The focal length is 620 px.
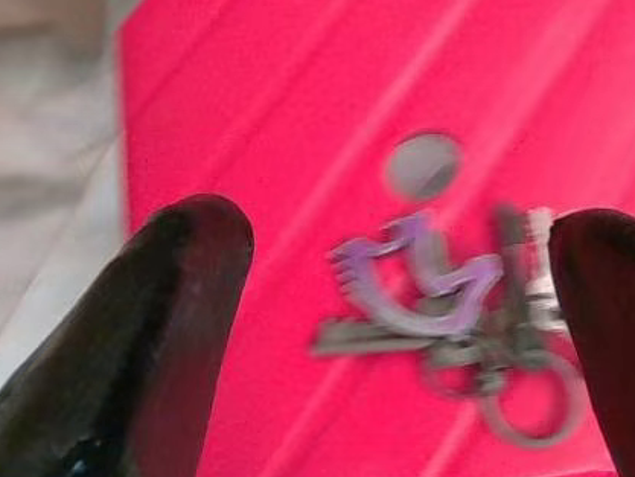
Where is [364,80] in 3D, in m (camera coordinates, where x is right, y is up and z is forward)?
(0.020, 0.067, 0.256)

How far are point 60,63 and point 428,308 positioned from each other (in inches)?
30.28

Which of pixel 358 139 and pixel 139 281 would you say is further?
pixel 358 139

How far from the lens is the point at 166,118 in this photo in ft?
0.890

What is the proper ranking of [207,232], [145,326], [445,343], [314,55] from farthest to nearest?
1. [314,55]
2. [445,343]
3. [207,232]
4. [145,326]

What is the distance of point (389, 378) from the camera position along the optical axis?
0.231 meters

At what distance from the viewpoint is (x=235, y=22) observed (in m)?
0.273

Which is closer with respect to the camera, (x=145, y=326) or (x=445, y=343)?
(x=145, y=326)

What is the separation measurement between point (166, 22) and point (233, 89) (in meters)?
0.050

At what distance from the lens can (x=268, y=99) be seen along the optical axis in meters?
0.263

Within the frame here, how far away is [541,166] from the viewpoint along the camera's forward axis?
0.777 feet

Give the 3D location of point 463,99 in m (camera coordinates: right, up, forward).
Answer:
(0.060, 0.057, 0.248)

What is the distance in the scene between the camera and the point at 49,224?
79.0 centimetres

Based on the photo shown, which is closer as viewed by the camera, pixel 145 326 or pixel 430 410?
pixel 145 326

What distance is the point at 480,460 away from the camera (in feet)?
0.719

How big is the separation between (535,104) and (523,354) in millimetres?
100

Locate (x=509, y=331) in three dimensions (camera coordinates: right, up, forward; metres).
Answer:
(0.069, -0.034, 0.221)

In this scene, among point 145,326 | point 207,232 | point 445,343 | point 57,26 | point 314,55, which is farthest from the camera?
point 57,26

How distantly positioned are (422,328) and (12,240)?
70.6cm

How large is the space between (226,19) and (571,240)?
0.221 metres

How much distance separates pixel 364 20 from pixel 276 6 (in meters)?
0.041

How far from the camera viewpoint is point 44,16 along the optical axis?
73.9 centimetres

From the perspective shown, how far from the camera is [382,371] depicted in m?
0.232
